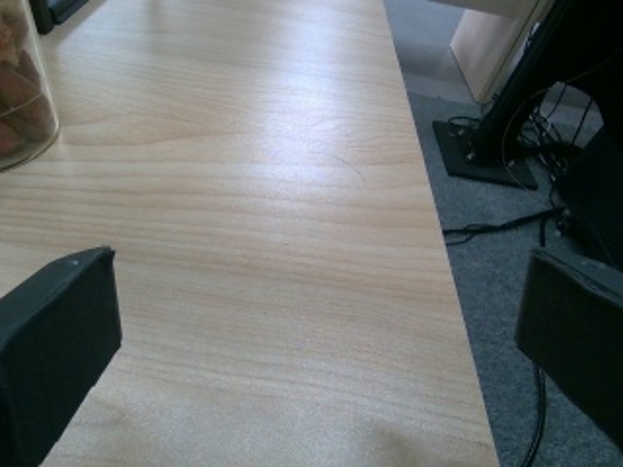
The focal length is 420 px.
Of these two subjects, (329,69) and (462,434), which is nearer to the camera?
(462,434)

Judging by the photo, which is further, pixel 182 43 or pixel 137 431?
pixel 182 43

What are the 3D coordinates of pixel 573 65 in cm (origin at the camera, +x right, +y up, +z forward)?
(69.1, 44.7, 116.7)

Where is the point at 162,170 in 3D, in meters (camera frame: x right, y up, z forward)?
(-0.061, 0.026, 0.170)

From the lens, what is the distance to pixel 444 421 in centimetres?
12.2

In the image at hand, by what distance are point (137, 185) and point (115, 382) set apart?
0.079 metres

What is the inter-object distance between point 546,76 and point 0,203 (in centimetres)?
134.8

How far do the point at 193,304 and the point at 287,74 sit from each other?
0.529 ft

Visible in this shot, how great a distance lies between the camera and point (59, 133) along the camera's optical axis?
17.3cm

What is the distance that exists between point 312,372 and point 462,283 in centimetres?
100.3

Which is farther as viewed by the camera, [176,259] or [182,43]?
[182,43]

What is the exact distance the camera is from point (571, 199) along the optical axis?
3.912 ft

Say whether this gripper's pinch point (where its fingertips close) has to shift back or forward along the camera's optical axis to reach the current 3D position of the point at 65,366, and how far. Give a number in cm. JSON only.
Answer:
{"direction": "back", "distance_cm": 4.8}

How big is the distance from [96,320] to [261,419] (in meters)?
0.056

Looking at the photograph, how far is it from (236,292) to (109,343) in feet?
0.193

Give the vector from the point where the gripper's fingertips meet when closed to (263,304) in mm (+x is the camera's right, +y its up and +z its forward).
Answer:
(-16, -16, 23)

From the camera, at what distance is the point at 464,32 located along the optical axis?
198.1 centimetres

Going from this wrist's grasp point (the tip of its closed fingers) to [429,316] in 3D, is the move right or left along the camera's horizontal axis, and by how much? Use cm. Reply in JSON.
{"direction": "right", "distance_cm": 3.9}

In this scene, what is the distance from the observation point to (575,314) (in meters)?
0.080

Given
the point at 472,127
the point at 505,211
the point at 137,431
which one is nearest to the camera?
the point at 137,431

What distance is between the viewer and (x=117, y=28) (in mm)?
247

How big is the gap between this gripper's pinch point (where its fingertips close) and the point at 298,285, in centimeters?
3.3

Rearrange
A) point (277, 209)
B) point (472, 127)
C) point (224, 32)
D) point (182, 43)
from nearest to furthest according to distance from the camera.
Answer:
point (277, 209) < point (182, 43) < point (224, 32) < point (472, 127)

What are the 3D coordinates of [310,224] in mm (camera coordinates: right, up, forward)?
(-1, 3, 165)

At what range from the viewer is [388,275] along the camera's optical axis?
0.508 feet

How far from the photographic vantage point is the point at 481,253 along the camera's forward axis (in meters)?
1.131

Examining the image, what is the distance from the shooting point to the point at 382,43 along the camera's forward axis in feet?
0.981
